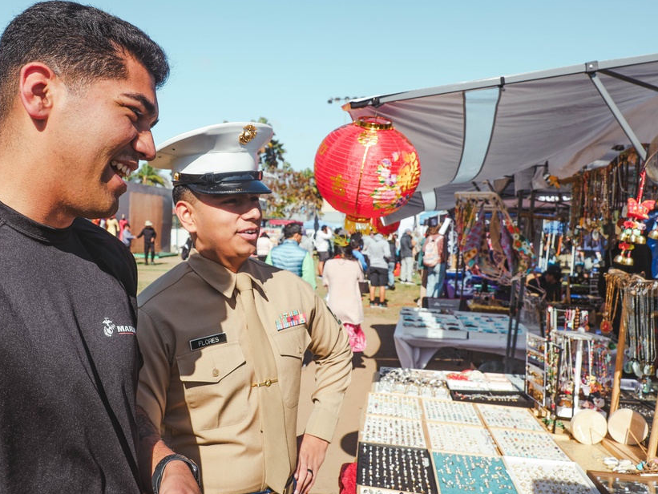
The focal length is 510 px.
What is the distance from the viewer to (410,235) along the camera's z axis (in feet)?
60.6

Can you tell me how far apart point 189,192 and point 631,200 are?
8.94 feet

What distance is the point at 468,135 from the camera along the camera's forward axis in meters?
4.42

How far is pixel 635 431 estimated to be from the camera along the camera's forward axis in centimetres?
288

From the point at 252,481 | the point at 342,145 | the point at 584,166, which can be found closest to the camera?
the point at 252,481

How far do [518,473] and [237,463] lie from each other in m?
1.51

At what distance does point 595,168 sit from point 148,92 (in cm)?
575

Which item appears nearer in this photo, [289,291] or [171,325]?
[171,325]

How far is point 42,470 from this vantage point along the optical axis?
38.4 inches

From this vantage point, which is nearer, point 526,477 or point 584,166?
point 526,477

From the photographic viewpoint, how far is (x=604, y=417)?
3.01m

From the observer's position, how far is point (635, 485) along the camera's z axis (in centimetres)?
231

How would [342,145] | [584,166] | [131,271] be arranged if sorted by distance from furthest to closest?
[584,166]
[342,145]
[131,271]

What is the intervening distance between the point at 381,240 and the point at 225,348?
11.3 metres

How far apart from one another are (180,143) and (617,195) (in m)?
4.62

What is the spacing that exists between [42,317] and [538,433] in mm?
2875

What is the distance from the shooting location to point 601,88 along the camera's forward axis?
10.1 feet

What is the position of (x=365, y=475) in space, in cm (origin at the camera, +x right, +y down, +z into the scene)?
(18, 110, 246)

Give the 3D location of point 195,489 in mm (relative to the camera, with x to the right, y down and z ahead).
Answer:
(-323, 585, 1212)

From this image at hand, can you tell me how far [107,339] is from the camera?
3.73ft

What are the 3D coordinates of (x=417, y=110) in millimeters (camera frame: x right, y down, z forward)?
(682, -1063, 4013)

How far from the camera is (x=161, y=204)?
894 inches

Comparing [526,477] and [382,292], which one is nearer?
[526,477]
